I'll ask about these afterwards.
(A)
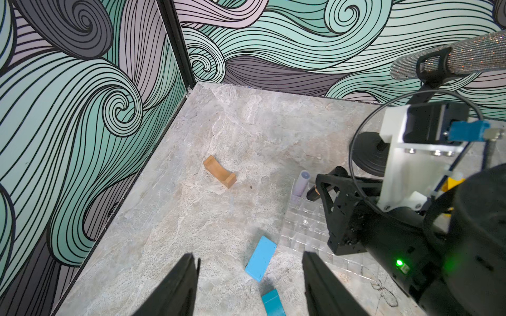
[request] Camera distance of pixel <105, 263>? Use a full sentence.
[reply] Measured from the camera, pixel <105, 263> is 12.0 inches away.
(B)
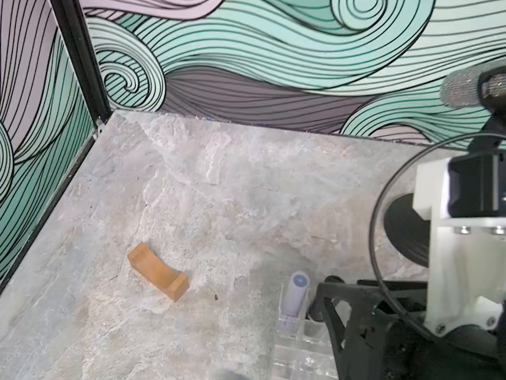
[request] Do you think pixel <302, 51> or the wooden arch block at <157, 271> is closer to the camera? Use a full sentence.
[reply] Looking at pixel <302, 51> and the wooden arch block at <157, 271>, the camera sits closer to the wooden arch block at <157, 271>.
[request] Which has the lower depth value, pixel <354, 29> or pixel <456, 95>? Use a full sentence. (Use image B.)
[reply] Between pixel <456, 95> and pixel <354, 29>, the nearer to the camera turns out to be pixel <456, 95>.
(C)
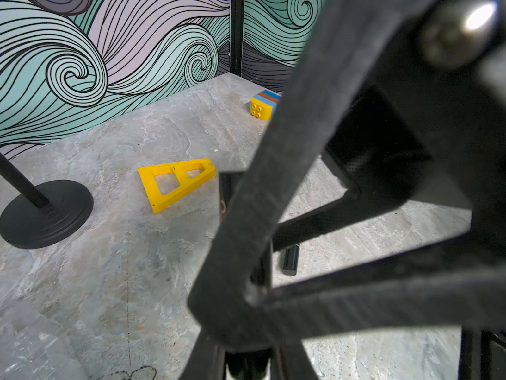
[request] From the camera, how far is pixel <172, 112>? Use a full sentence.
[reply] The distance between the lens and pixel <172, 112> is 21.0 inches.
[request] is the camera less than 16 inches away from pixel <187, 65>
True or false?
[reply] false
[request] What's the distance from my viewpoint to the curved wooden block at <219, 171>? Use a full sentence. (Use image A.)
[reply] Seen from the camera, the curved wooden block at <219, 171> lies at a depth of 15.1 inches.
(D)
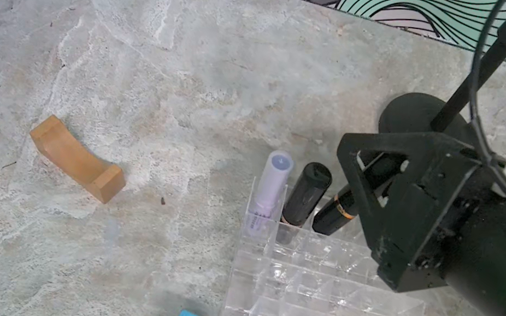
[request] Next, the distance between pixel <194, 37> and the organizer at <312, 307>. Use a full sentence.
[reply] The actual distance between pixel <194, 37> and the organizer at <312, 307> is close to 11.9 inches.
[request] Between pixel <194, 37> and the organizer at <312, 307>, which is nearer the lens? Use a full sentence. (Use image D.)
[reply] Between the organizer at <312, 307> and pixel <194, 37>, the one more in the foreground is the organizer at <312, 307>.
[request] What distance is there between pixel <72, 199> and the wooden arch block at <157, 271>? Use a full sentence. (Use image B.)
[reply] The vector from pixel <72, 199> to the wooden arch block at <157, 271> has a length of 7.3 inches.
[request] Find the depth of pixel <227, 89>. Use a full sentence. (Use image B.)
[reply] Pixel <227, 89> has a depth from the camera of 23.2 inches.
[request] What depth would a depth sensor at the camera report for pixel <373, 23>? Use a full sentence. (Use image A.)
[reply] The distance between the camera and pixel <373, 23> comes out to 15.8 inches.
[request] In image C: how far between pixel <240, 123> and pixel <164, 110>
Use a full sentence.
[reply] The estimated distance from pixel <164, 110> to pixel <240, 123> is 7.8 inches.
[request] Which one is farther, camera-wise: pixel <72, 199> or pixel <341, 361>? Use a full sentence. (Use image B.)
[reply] Of the two, pixel <72, 199> and pixel <341, 361>, the farther is pixel <72, 199>.
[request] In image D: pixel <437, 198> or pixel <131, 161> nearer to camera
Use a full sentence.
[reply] Looking at pixel <437, 198> and pixel <131, 161>, what sits nearer the lens is pixel <437, 198>.
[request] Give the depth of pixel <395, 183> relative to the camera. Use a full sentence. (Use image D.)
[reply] From where the picture was taken, pixel <395, 183> is about 7.7 inches away.
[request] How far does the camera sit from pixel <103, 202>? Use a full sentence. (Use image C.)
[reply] Along the camera's viewing axis, pixel <103, 202> is 13.5 inches out.
